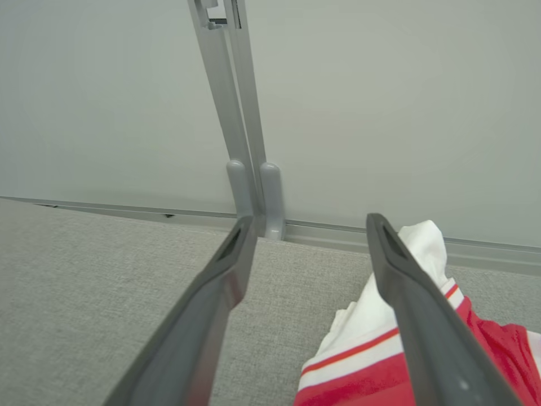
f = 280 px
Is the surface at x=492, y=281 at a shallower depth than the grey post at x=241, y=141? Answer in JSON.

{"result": true}

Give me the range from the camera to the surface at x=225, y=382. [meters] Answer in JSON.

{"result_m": 0.177}

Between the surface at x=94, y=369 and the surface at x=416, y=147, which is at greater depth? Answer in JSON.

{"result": "surface at x=416, y=147"}

